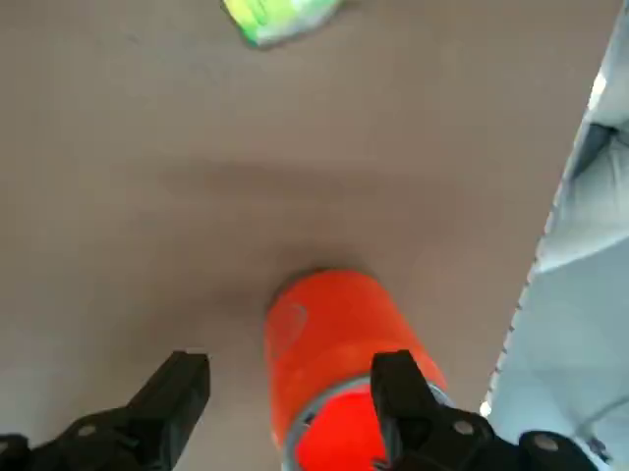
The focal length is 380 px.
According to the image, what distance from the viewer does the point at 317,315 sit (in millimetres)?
406

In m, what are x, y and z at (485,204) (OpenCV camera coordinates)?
(0.225, -0.047, 0.510)

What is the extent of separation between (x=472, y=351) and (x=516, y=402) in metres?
1.39

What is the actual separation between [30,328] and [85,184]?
20.0cm

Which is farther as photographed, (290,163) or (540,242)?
(540,242)

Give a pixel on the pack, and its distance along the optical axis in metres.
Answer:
(279, 18), 0.347 metres

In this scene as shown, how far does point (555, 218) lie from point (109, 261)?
87.4 cm

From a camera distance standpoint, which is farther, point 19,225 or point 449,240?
point 449,240

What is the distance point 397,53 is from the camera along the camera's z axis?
0.43 m

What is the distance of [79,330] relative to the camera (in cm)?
47.5

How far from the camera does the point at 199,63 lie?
39.8 centimetres

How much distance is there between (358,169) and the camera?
18.30 inches

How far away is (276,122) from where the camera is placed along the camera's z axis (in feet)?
1.41

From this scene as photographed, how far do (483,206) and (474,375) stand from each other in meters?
0.28

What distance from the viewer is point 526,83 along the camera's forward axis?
18.23 inches

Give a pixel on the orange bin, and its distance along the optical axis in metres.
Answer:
(338,369), 0.331 metres

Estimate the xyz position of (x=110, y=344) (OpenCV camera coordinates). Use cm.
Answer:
(-26.8, 13.7, 48.8)

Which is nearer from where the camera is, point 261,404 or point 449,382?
point 261,404

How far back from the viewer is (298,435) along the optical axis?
0.33 metres
